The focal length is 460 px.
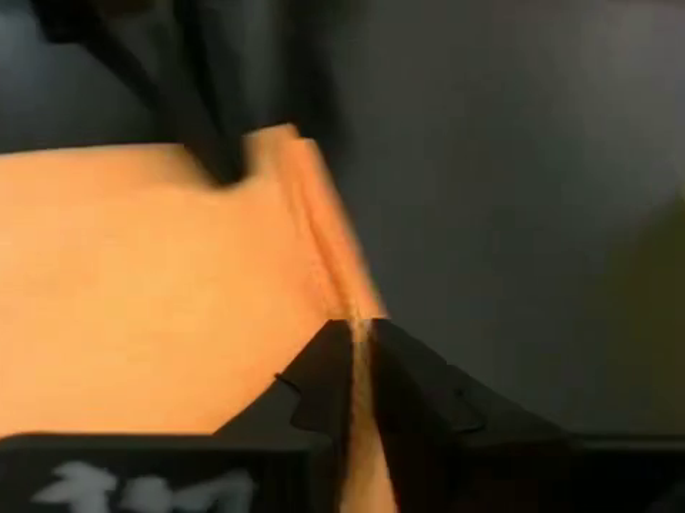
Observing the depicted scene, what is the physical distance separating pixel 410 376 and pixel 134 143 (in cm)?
14.1

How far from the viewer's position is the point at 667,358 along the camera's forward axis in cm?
14.3

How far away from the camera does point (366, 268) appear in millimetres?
149

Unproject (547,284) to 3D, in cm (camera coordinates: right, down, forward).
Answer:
(6.6, 0.9, 15.3)

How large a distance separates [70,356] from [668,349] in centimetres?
17.5

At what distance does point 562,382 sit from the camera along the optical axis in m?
0.14

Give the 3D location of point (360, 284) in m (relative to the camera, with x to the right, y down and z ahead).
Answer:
(0.005, 0.008, 0.142)

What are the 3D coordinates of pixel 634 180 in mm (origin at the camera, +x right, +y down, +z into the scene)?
(111, -29, 183)

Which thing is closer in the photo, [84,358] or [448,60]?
[84,358]

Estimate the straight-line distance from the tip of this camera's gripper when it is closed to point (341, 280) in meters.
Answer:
0.03

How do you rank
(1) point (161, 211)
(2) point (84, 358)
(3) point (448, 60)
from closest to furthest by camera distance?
(2) point (84, 358)
(1) point (161, 211)
(3) point (448, 60)

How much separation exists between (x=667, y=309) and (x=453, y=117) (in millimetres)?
102

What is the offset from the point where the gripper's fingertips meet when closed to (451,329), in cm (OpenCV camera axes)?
(2.9, 0.3, 3.1)

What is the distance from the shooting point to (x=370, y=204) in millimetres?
163

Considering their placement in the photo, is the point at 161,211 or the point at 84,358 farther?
the point at 161,211

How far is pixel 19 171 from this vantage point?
0.15m

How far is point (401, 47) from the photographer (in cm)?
21.6

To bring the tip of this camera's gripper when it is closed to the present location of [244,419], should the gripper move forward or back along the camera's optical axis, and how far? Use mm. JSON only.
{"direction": "back", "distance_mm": 49}

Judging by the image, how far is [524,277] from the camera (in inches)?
6.05

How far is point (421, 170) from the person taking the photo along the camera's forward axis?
0.573 feet

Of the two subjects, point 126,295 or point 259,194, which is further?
point 259,194

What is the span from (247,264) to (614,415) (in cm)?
11.3

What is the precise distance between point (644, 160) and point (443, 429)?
0.577 feet

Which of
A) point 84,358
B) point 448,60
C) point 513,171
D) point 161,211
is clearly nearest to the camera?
point 84,358

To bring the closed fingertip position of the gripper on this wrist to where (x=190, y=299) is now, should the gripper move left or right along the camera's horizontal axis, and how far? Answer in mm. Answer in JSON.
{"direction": "left", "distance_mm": 49}

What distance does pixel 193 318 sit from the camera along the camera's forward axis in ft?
0.44
